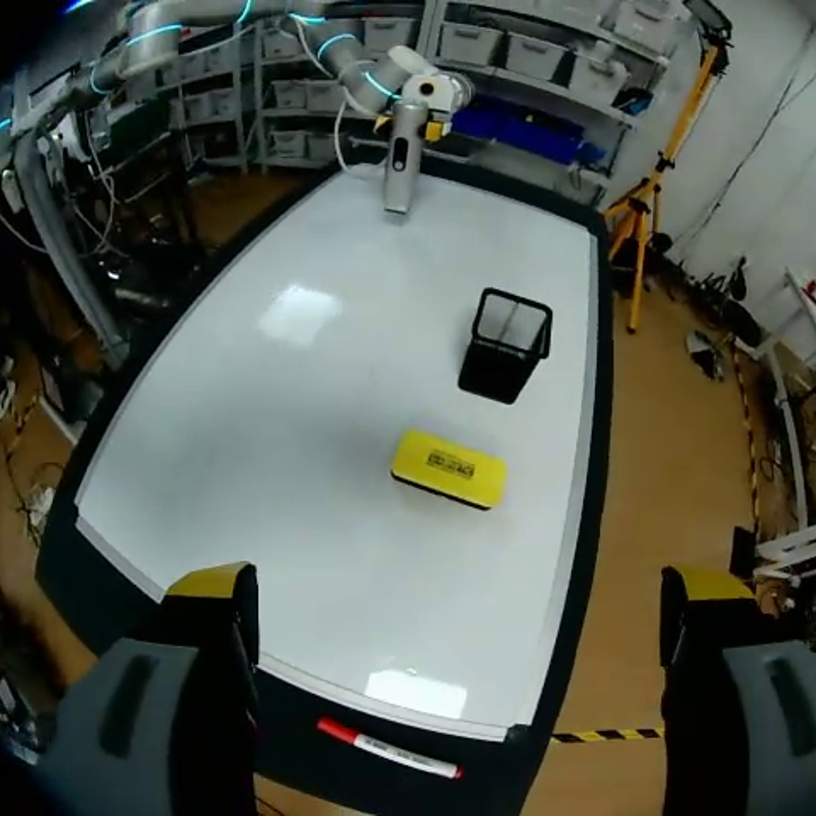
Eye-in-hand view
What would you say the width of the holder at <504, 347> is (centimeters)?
7.3 centimeters
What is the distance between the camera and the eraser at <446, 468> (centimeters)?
34.3 centimeters
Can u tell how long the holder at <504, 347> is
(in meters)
0.119 meters
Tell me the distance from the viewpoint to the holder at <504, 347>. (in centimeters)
33.9 centimeters
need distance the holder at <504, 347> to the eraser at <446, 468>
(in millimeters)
129 millimeters
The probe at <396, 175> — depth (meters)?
0.441 meters
